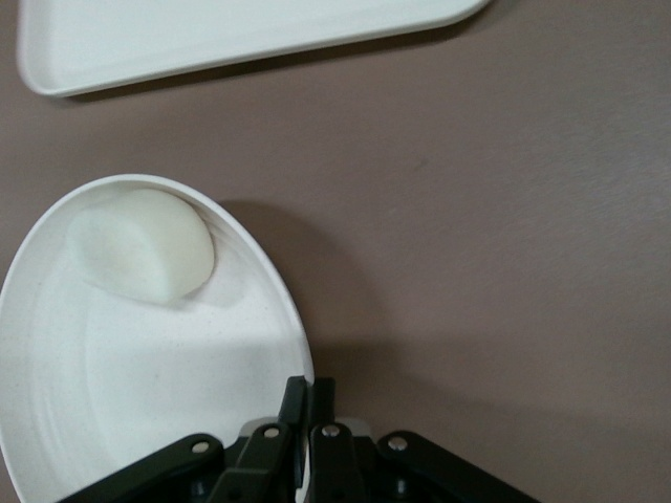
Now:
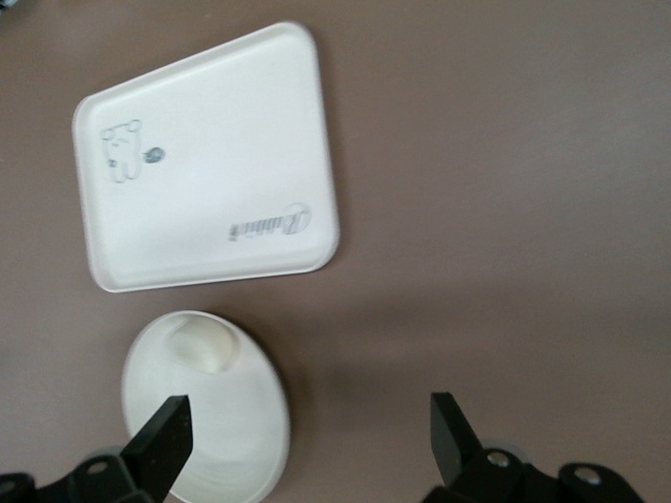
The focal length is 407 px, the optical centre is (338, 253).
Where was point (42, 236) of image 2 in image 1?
out of view
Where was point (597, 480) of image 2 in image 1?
on the gripper
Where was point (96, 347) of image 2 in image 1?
[5, 203]
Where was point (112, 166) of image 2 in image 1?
out of view
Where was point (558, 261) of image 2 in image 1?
out of view
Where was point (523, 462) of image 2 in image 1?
on the gripper
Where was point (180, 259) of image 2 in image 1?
[181, 40]
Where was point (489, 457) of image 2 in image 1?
on the gripper
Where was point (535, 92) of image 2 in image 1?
out of view
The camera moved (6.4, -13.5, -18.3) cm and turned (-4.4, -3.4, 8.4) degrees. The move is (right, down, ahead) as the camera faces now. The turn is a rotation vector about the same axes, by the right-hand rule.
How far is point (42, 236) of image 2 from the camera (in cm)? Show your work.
Match in image 1: out of view, so can't triangulate
Depth by eye ~ 50.6 cm
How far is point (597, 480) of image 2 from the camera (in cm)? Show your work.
Match in image 1: it moves with the camera, so can't triangulate
Depth by eye ~ 9.2 cm
